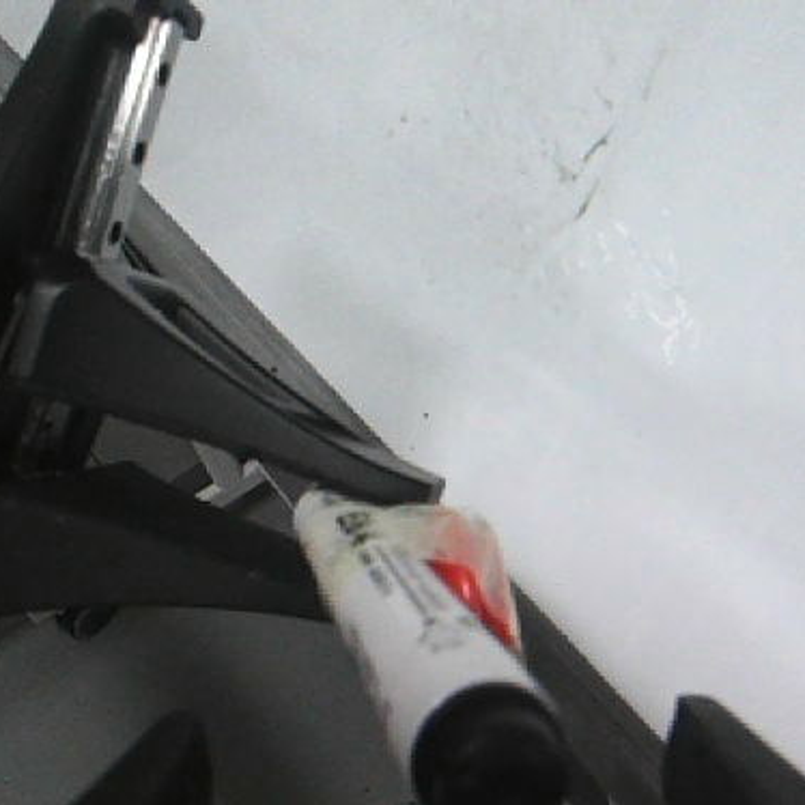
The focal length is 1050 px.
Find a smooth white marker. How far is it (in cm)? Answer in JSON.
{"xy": [474, 737], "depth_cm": 9.9}
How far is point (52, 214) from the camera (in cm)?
18.9
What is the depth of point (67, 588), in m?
0.185
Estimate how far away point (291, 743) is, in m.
1.224
